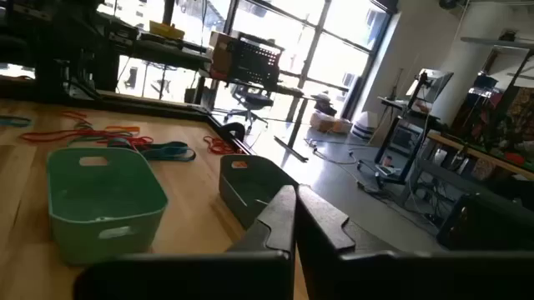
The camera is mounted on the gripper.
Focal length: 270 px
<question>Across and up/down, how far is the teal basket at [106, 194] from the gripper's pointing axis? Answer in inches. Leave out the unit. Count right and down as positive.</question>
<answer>[-9.2, 5.0]</answer>
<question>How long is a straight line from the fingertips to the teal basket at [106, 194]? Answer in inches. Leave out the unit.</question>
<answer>13.6</answer>
